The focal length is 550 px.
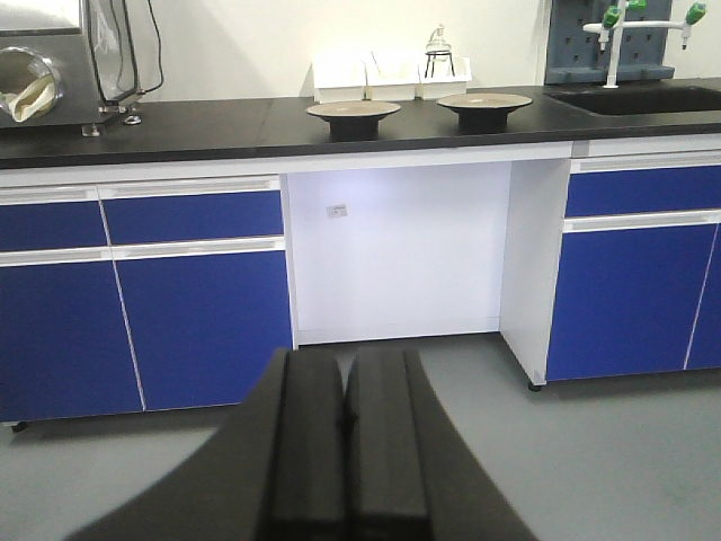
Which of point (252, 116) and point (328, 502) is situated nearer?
point (328, 502)

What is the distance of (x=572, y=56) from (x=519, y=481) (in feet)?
4.436

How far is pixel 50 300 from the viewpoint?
1.308 m

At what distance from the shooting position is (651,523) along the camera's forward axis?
116.8 centimetres

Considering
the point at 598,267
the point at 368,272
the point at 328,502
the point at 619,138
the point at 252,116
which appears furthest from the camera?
the point at 368,272

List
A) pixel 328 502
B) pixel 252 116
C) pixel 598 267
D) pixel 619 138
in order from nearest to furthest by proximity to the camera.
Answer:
pixel 328 502, pixel 619 138, pixel 598 267, pixel 252 116

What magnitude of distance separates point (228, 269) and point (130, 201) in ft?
0.864

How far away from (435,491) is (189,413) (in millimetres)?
1576

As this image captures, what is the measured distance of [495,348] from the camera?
5.864 ft

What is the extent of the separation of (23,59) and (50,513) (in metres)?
1.005

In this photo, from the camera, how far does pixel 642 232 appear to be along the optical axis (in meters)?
1.352

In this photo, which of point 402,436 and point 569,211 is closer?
point 402,436

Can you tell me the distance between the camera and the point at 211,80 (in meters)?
1.846

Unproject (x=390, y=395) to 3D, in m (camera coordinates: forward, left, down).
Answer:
(0.094, -0.007, 0.025)

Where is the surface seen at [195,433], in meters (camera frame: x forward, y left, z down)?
(1.451, 0.391, 0.483)

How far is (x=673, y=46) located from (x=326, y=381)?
2.249 metres

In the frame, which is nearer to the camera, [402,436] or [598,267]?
[402,436]

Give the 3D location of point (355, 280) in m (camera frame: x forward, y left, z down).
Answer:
(1.745, -0.027, 0.105)

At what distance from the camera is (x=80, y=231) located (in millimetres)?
1250

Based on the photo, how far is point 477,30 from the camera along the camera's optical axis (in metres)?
1.840

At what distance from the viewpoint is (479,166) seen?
163.2cm

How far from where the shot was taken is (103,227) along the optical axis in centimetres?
125.0

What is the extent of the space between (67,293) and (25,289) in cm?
9.1
